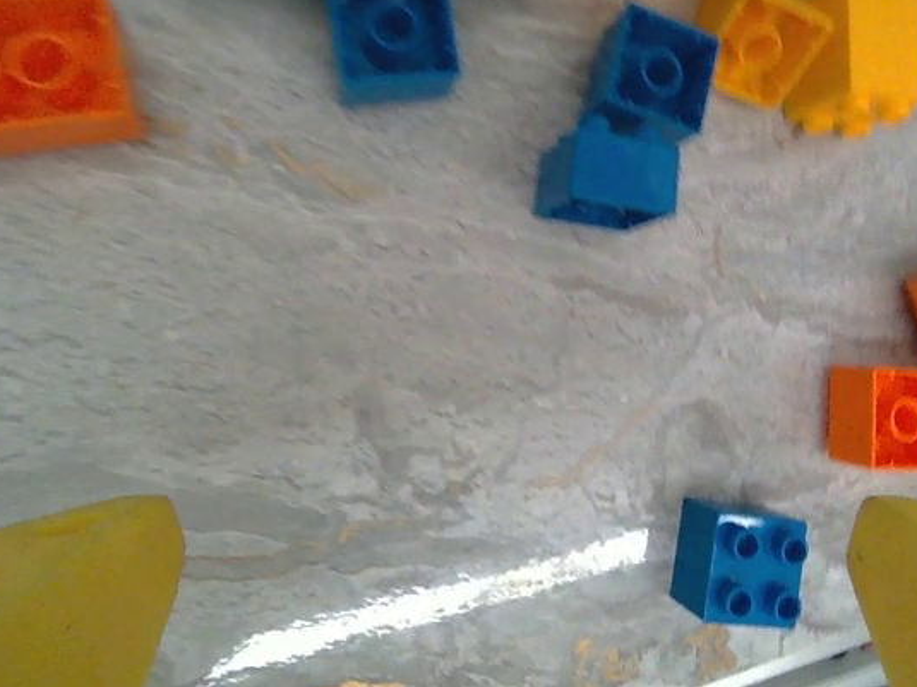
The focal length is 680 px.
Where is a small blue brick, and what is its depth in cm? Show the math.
Location: (396, 50)
Edges: (334, 37), (451, 21)
Size in pixels = sqrt((451 - 334)^2 + (37 - 21)^2) = 118 px
Physical size: about 3.1 cm
Depth = focal length * physical size / size in pixels = 680 * 3.1 / 118 = 17.9 cm
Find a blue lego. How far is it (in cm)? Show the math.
Location: (739, 555)
Edges: (675, 556), (801, 575)
Size in pixels = sqrt((801 - 675)^2 + (575 - 556)^2) = 127 px
Physical size: about 3.6 cm
Depth = focal length * physical size / size in pixels = 680 * 3.6 / 127 = 19.3 cm
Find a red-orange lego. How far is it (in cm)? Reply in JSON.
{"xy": [38, 71], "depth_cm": 15.7}
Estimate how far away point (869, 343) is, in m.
0.23
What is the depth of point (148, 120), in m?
0.18
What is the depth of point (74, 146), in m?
0.17
